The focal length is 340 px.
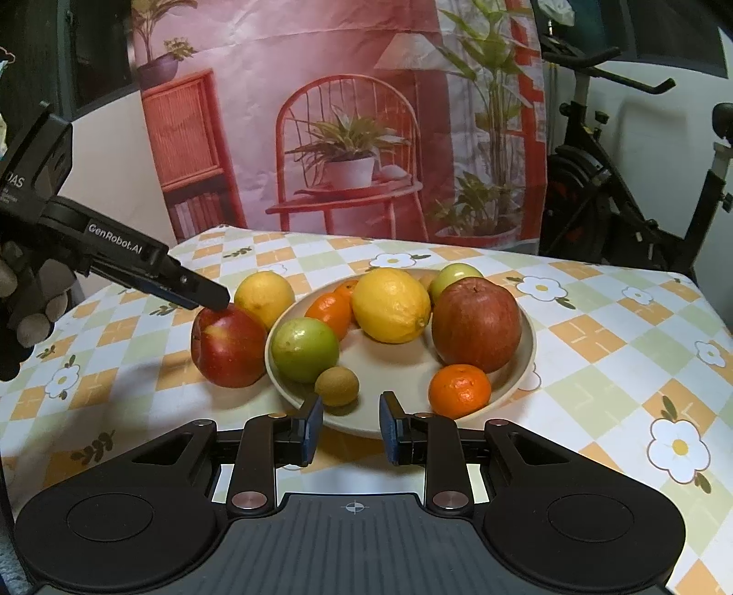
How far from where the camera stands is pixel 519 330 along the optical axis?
20.2cm

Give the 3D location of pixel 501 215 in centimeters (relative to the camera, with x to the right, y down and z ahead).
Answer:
(52.0, -36.1, 106.1)

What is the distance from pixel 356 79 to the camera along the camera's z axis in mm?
757

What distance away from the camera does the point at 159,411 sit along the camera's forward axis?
0.769 feet

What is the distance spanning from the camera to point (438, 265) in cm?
39.0

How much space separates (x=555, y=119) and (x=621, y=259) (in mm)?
572

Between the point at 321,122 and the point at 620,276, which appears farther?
the point at 321,122

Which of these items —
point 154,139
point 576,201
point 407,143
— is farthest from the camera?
point 576,201

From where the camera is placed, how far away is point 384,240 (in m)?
0.484

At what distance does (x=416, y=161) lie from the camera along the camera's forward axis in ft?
3.008

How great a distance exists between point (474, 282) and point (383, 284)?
0.211 feet

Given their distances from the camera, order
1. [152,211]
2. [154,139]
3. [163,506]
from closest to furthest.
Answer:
[163,506] → [154,139] → [152,211]

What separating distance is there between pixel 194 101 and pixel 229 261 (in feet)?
1.840

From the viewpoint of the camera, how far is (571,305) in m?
0.284

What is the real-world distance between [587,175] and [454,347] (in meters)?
1.136

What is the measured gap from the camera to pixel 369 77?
0.760 meters

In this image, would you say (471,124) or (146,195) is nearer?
(471,124)

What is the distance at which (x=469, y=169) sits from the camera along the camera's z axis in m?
0.960

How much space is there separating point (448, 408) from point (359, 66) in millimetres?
919

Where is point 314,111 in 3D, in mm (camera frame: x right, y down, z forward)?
(-94, -551, 783)

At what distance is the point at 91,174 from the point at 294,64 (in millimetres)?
853

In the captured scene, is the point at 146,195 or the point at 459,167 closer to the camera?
the point at 459,167

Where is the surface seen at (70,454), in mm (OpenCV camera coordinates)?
(-230, 110, 193)
